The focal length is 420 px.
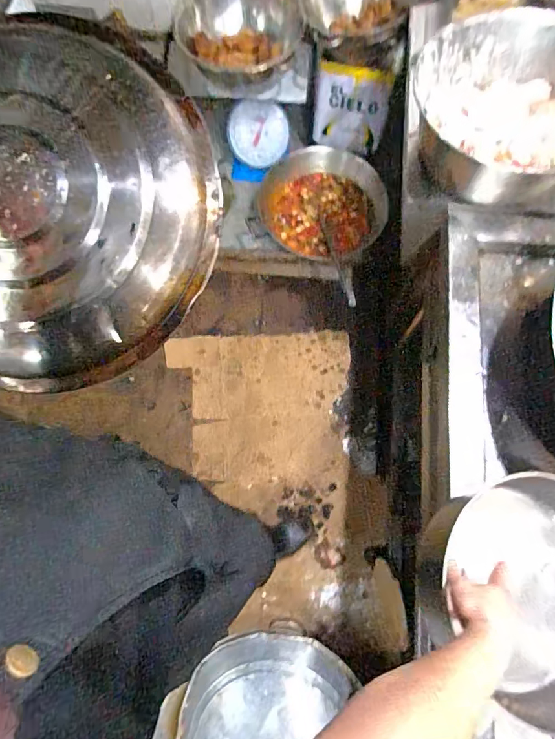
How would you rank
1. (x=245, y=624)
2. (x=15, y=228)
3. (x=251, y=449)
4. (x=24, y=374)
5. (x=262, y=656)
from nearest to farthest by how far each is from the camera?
(x=15, y=228)
(x=24, y=374)
(x=262, y=656)
(x=245, y=624)
(x=251, y=449)

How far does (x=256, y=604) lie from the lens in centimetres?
126.8

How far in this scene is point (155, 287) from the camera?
0.546m

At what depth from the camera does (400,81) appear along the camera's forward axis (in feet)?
4.352

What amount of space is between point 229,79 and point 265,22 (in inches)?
8.48

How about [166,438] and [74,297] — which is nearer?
[74,297]

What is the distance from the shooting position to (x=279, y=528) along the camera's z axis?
1340mm

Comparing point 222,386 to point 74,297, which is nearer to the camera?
point 74,297

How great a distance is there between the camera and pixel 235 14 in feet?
4.715

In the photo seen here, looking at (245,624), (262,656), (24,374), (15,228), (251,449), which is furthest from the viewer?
(251,449)

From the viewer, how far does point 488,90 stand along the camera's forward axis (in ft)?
2.992

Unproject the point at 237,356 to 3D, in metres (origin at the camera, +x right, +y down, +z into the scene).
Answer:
(-0.149, -0.040, 1.569)

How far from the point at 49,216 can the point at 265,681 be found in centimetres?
109.9

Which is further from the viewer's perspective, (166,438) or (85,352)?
(166,438)

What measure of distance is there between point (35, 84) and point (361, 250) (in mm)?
1181

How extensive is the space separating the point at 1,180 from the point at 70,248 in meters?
0.105

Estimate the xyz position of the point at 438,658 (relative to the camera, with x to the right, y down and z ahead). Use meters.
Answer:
(0.157, 0.285, 0.392)

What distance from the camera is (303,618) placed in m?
1.258

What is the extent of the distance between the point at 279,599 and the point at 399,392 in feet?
2.605

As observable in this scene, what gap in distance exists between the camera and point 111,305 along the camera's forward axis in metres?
0.534

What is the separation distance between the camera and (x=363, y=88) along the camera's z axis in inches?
54.01

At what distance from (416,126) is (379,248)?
0.619 meters

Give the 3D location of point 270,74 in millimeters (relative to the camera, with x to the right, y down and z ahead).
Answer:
(-21, -885, 1330)
